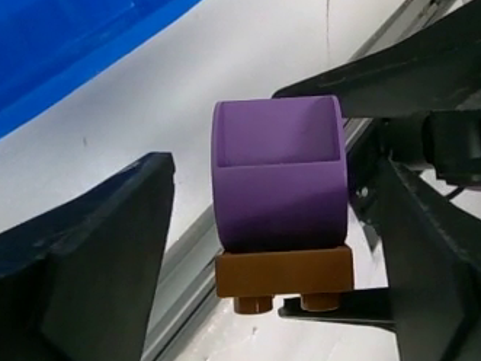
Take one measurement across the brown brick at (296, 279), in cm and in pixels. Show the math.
Actual span ≈ 3.1 cm
Edge pixels: (217, 284), (352, 276)
Span in pixels = √((352 - 217)² + (284 - 276)²) = 135 px
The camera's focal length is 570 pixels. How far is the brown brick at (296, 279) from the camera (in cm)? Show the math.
Depth = focal length × actual span / span in pixels = 570 × 3.1 / 135 = 13.1 cm
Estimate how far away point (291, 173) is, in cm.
13.5
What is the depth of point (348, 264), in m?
0.13
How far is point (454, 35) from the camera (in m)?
0.15
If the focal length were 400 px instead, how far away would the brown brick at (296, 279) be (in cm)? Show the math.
Depth = focal length × actual span / span in pixels = 400 × 3.1 / 135 = 9.2 cm
